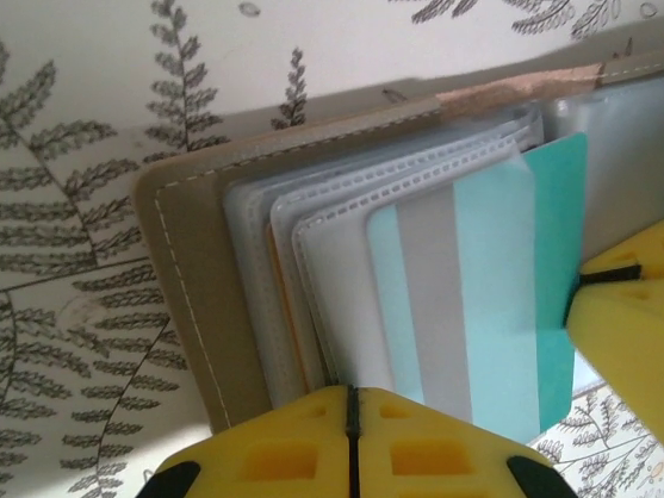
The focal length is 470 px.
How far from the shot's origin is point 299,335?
0.083 m

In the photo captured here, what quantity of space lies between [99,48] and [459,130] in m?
0.062

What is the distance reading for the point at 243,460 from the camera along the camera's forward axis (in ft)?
0.220

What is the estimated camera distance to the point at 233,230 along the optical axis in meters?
0.077

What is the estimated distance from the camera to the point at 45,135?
2.67 inches

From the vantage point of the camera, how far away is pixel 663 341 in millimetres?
91

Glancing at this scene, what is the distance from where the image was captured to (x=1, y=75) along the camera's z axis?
0.063 metres

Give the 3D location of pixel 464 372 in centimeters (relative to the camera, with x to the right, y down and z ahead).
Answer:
(2.9, 2.7, 10.2)

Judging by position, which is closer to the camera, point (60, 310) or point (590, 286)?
point (60, 310)

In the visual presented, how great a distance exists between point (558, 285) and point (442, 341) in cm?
3.5

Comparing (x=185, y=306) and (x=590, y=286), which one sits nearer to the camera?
(x=185, y=306)

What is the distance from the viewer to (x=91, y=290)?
0.078 meters

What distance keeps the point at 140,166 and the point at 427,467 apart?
65 mm

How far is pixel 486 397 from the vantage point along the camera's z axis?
0.110 meters

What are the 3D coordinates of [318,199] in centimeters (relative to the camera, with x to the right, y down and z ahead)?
(-0.2, -0.8, 7.5)

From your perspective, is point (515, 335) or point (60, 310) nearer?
point (60, 310)

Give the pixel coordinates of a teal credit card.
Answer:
(495, 286)
